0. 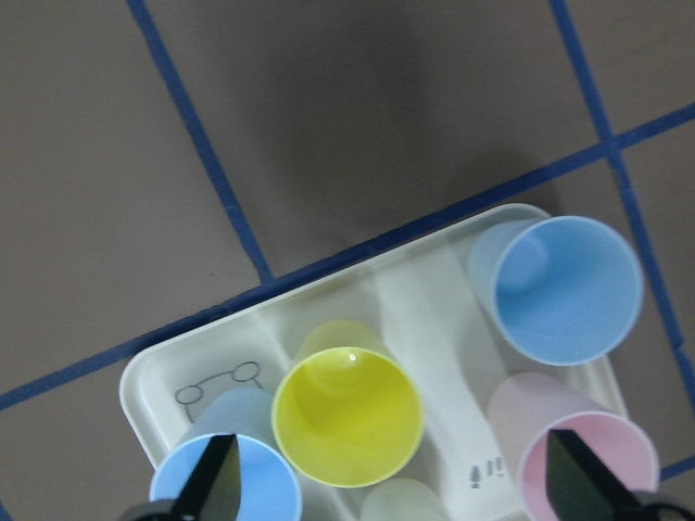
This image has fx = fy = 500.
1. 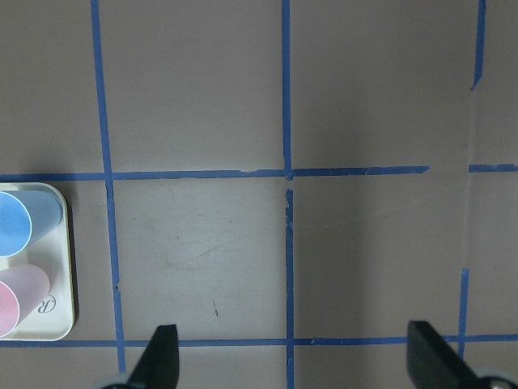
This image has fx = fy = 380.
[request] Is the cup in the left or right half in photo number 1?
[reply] Left.
